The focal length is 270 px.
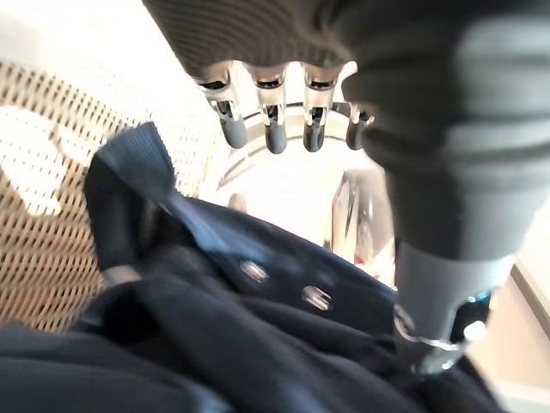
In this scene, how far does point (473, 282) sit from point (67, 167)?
0.850ft

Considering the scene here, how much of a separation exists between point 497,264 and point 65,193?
0.263 meters

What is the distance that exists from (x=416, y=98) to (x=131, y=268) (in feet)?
0.545

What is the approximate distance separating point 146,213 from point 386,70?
6.68 inches

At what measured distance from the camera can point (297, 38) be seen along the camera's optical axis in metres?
0.072

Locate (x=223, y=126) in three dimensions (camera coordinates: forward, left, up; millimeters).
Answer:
(150, 32, 53)

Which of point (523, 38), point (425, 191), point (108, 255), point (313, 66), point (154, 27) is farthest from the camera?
point (154, 27)

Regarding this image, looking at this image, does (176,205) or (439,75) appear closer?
(439,75)

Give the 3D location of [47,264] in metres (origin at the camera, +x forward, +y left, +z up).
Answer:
(0.206, 0.179, -0.033)

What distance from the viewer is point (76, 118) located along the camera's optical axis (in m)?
0.205

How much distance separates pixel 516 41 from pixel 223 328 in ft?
0.391

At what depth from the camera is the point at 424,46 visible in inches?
1.79

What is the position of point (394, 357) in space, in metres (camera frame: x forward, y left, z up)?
(0.128, -0.054, -0.065)

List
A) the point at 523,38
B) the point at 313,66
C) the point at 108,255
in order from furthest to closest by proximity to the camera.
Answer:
the point at 108,255 > the point at 313,66 > the point at 523,38

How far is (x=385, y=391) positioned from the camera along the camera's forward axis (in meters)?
0.112

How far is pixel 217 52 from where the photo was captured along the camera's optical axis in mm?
83

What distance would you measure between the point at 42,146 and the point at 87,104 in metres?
0.046

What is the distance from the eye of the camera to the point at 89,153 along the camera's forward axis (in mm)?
216

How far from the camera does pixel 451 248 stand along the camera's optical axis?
64mm

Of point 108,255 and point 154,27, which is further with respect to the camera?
point 154,27

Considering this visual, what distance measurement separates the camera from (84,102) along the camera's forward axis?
20.7cm

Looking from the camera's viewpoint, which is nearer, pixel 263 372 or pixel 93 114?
pixel 263 372

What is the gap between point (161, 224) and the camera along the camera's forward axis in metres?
0.179
